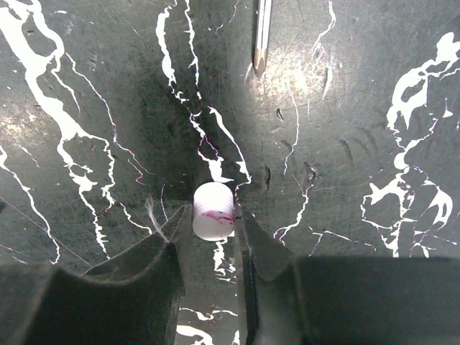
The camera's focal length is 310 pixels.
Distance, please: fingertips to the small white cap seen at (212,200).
That's about 0.7 cm.
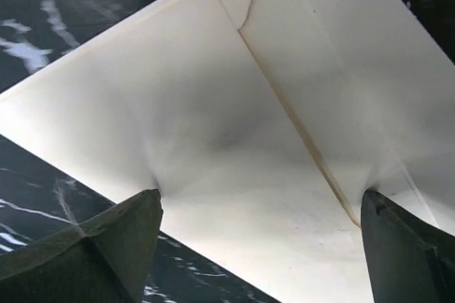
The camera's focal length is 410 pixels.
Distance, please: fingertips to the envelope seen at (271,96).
That's about 5.0 cm.
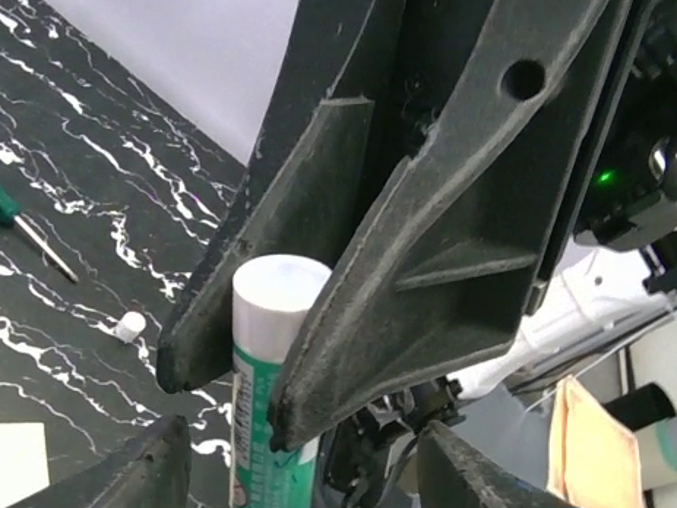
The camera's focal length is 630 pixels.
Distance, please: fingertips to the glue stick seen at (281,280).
That's about 4.6 cm.
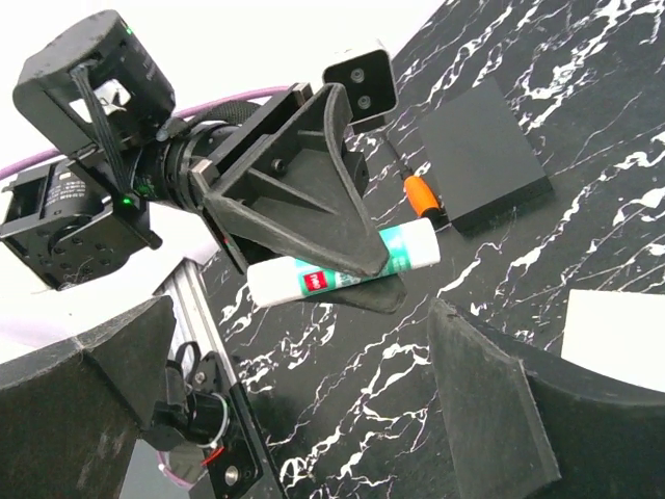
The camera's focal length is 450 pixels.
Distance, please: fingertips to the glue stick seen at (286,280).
That's about 4.2 cm.
